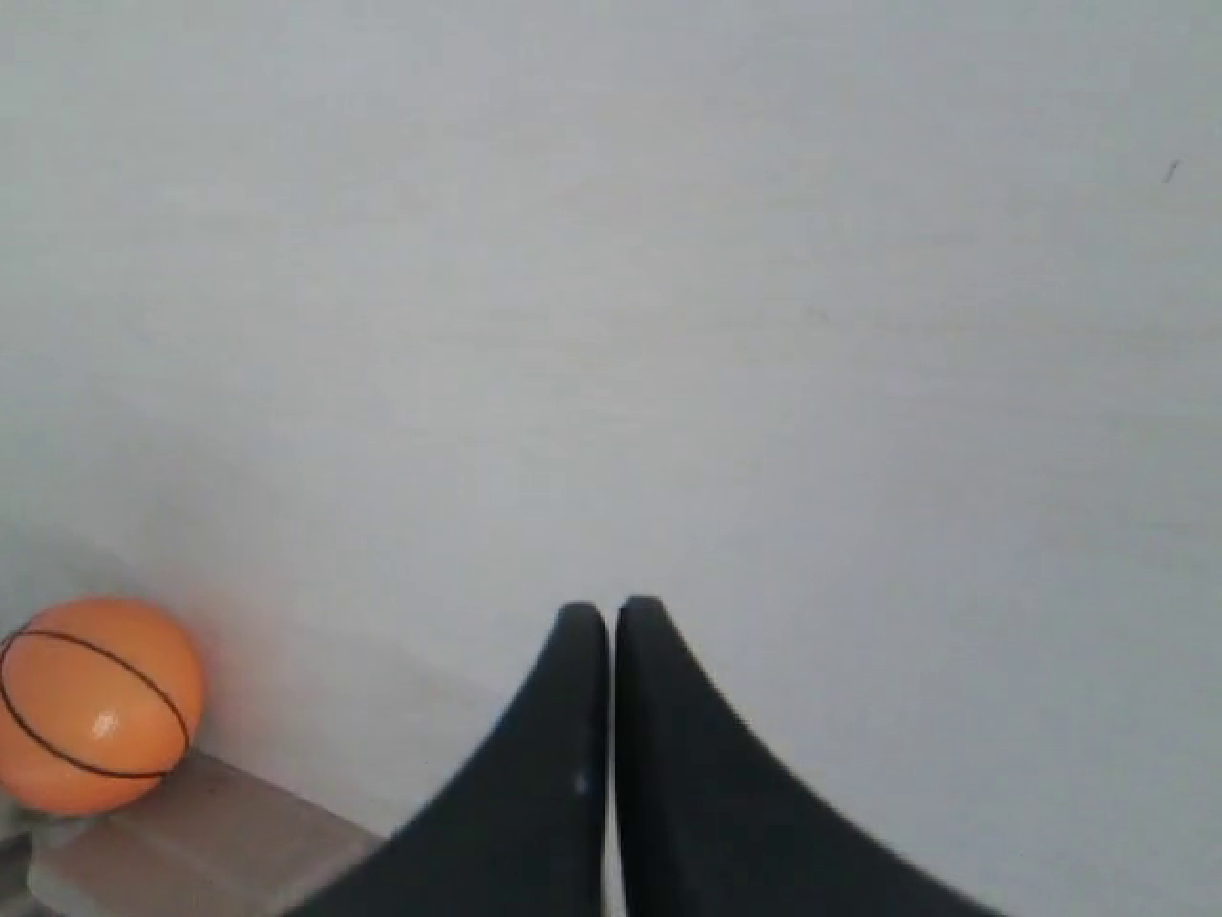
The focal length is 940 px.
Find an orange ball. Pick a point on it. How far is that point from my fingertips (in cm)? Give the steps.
Where the fingertips would meet: at (620, 685), depth ≈ 12.0 cm
Orange ball: at (96, 709), depth ≈ 25.2 cm
Forward = object depth − fingertip depth = 25.2 − 12.0 = 13.2 cm
Right of the fingertips ≈ -13.7 cm
Down from the fingertips ≈ 4.3 cm
Total distance = √(forward² + right² + down²) = √(13.2² + (-13.7)² + 4.3²) = 19.5 cm
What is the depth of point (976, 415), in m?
0.19
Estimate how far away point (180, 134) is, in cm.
30.6
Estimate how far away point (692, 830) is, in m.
0.07
